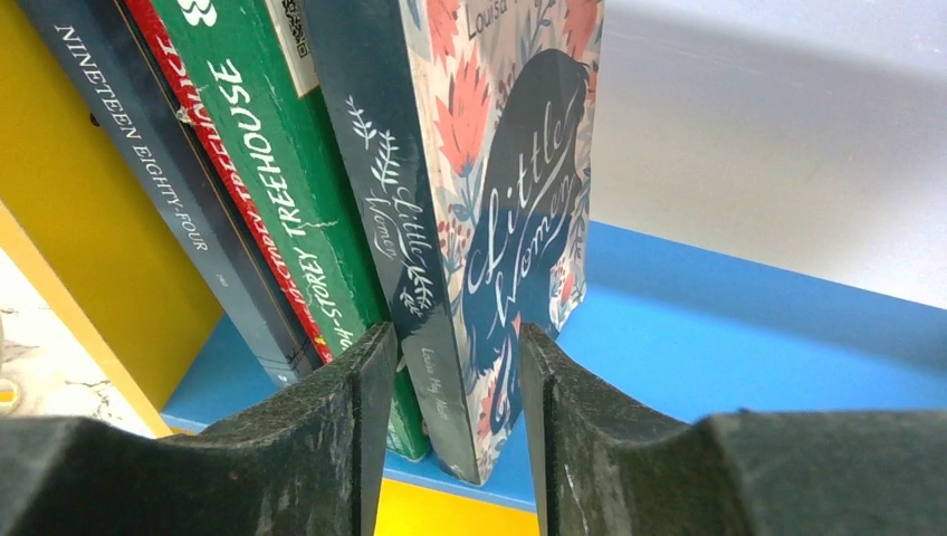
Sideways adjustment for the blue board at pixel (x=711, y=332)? 154 mm to the right
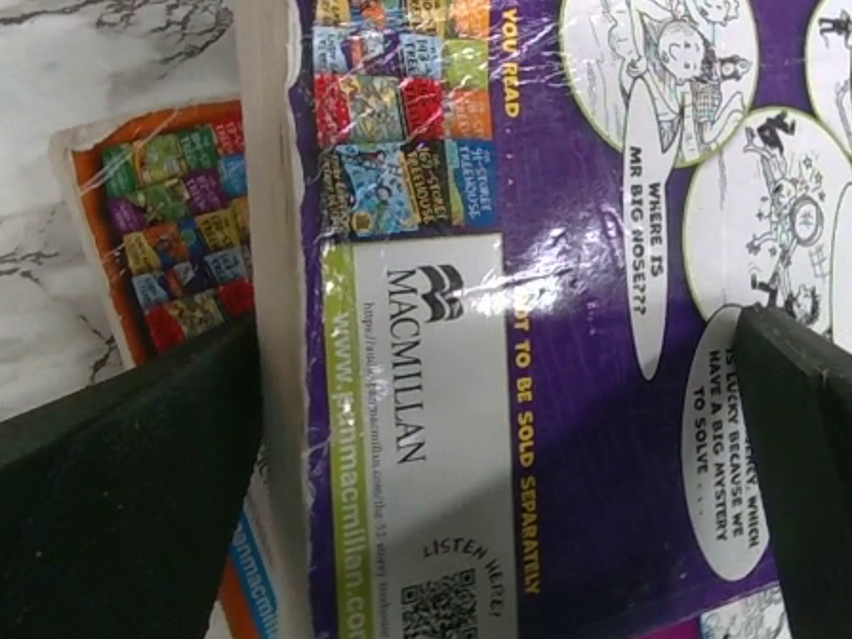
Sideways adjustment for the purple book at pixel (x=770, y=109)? 49 mm to the right
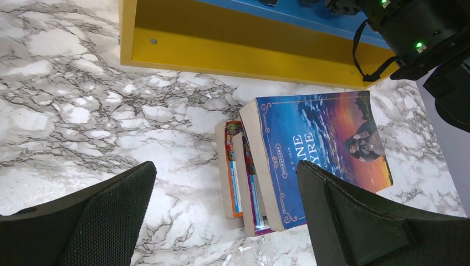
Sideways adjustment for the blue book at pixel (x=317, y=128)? 110 mm to the right
